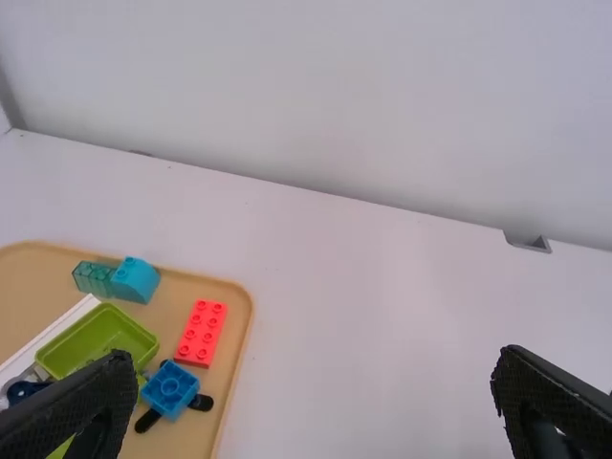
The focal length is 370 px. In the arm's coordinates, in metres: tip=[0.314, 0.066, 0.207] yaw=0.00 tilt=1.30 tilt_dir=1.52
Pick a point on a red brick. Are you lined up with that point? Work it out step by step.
Red brick: pixel (203, 333)
Where the gripper would land if lowered vertically: below the image
Error right in the image: about -0.071 m
Error up in the image: about 0.147 m
Image right, in the arm's axes = (cos(yaw), sin(yaw)) = (cos(0.00), sin(0.00)) = (1.000, 0.000)
Image up, in the arm's axes = (-sin(yaw), cos(yaw)) = (0.000, 1.000)
Move = error right * image right + error up * image up = -0.071 * (1.000, 0.000) + 0.147 * (0.000, 1.000) = (-0.071, 0.147) m
New position = tip + move = (0.314, 0.066) + (-0.071, 0.147) = (0.243, 0.213) m
Length of the move = sqrt((-0.071)^2 + 0.147^2) = 0.163 m
Lined up (within 0.02 m)? 0.163 >= 0.02, so no
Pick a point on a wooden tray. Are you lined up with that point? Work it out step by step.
Wooden tray: pixel (237, 330)
Where the gripper would land if lowered vertically: below the image
Error right in the image: about -0.041 m
Error up in the image: about 0.160 m
Image right, in the arm's axes = (cos(yaw), sin(yaw)) = (cos(0.00), sin(0.00)) = (1.000, 0.000)
Image up, in the arm's axes = (-sin(yaw), cos(yaw)) = (0.000, 1.000)
Move = error right * image right + error up * image up = -0.041 * (1.000, 0.000) + 0.160 * (0.000, 1.000) = (-0.041, 0.160) m
New position = tip + move = (0.314, 0.066) + (-0.041, 0.160) = (0.273, 0.226) m
Length of the move = sqrt((-0.041)^2 + 0.160^2) = 0.165 m
Lined up (within 0.02 m)? 0.165 >= 0.02, so no
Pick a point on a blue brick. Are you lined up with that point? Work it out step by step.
Blue brick: pixel (170, 387)
Where the gripper would land if lowered vertically: below the image
Error right in the image: about -0.084 m
Error up in the image: about 0.089 m
Image right, in the arm's axes = (cos(yaw), sin(yaw)) = (cos(0.00), sin(0.00)) = (1.000, 0.000)
Image up, in the arm's axes = (-sin(yaw), cos(yaw)) = (0.000, 1.000)
Move = error right * image right + error up * image up = -0.084 * (1.000, 0.000) + 0.089 * (0.000, 1.000) = (-0.084, 0.089) m
New position = tip + move = (0.314, 0.066) + (-0.084, 0.089) = (0.230, 0.155) m
Length of the move = sqrt((-0.084)^2 + 0.089^2) = 0.122 m
Lined up (within 0.02 m)? 0.122 >= 0.02, so no
